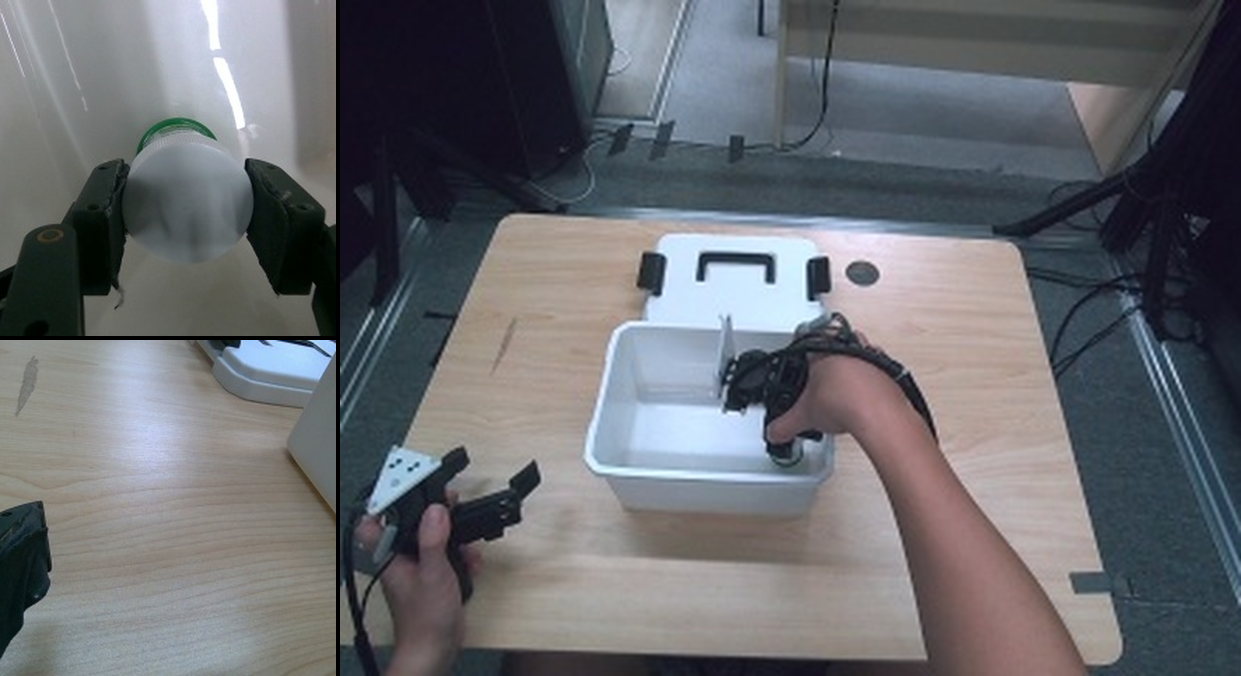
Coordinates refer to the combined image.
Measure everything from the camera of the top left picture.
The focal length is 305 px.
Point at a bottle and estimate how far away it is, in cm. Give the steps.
Pixel: (187, 203)
Opposite edges: (130, 169), (251, 217)
Apparent size = √((251 − 130)² + (217 − 169)²) = 130 px
Physical size ≈ 3.9 cm
Distance from the camera = focal length × physical size ÷ apparent size = 305 × 3.9 ÷ 130 = 9.2 cm
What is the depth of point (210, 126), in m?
0.16
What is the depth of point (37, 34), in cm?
14.3
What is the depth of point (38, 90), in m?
0.15
